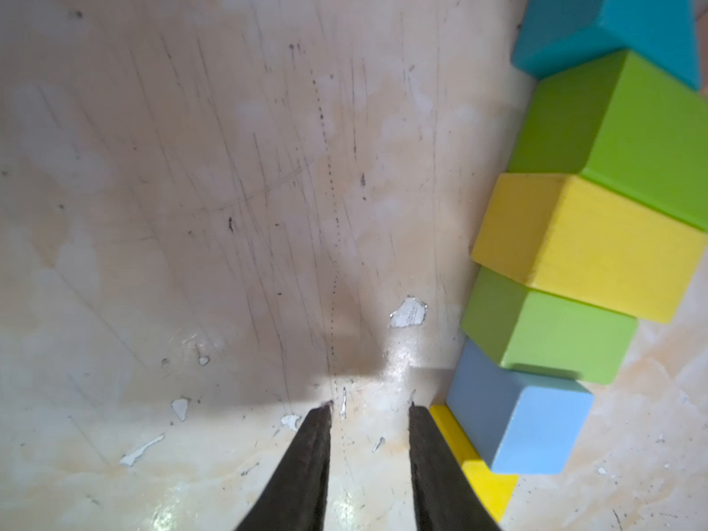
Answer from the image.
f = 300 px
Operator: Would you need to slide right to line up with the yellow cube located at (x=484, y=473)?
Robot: Yes.
